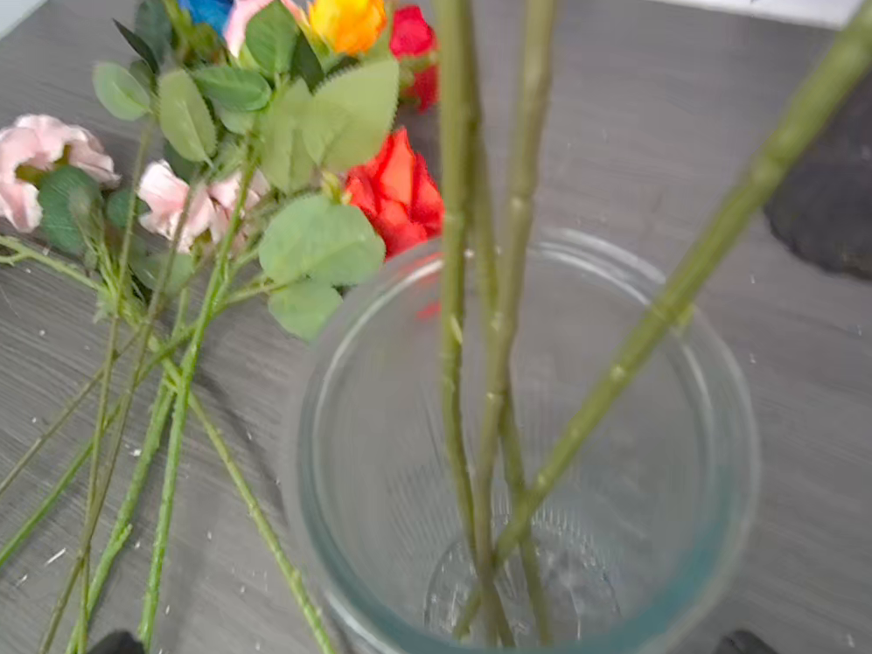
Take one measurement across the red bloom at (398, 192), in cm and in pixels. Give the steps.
Physical size ≈ 3.9 cm
Edges: (363, 212), (429, 175)
Apparent size = √((429 − 363)² + (212 − 175)²) = 76 px
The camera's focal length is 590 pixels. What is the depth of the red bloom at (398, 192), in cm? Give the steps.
Depth = focal length × physical size / apparent size = 590 × 3.9 / 76 = 30.3 cm
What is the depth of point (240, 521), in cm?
28.6
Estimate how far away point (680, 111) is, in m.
0.38
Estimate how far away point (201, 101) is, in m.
0.35
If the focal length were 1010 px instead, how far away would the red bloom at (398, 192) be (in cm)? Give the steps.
Depth = focal length × physical size / apparent size = 1010 × 3.9 / 76 = 51.8 cm
